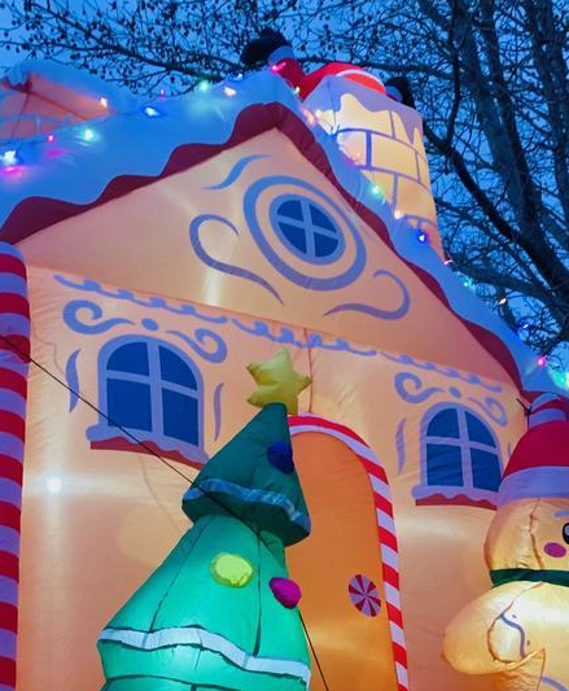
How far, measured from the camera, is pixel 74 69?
4.94 metres

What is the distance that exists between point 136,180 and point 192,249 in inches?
14.3

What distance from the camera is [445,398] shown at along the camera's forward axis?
484 centimetres

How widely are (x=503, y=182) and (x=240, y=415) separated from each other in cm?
540

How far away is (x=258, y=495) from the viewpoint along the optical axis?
333cm

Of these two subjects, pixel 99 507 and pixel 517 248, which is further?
pixel 517 248

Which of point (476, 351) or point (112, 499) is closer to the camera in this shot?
point (112, 499)

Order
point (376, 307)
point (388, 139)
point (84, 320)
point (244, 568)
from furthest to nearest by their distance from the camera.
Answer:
point (388, 139), point (376, 307), point (84, 320), point (244, 568)

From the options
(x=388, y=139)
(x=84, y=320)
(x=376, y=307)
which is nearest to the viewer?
(x=84, y=320)

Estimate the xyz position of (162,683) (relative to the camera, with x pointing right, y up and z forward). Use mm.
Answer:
(-354, -981, 2927)

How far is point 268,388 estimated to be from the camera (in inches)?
148

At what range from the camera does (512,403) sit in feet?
16.7

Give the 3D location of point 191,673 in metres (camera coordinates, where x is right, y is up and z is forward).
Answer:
(-0.27, -0.96, 2.94)

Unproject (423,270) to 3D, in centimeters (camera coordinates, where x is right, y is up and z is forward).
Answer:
(68, 37, 507)

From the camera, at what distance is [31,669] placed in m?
3.33

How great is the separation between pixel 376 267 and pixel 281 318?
64 cm

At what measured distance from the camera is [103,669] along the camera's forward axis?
331 centimetres

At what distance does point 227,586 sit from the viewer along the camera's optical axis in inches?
123

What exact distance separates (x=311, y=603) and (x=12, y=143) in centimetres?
232

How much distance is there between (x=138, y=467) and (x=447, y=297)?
198 cm

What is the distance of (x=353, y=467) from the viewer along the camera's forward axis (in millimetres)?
4398

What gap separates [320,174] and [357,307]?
70 centimetres

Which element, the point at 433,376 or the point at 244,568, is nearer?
the point at 244,568
